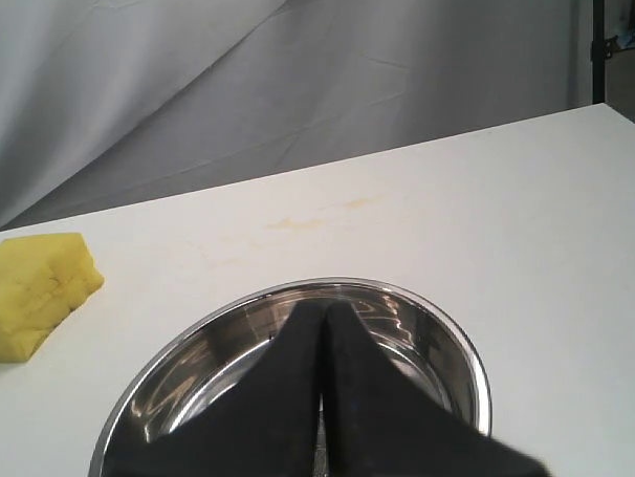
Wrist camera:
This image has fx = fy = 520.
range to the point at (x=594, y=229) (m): 0.446
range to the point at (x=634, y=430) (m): 0.291
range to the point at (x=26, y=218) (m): 1.302
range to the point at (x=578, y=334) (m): 0.355
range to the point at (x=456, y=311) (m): 0.400
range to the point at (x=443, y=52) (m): 1.095
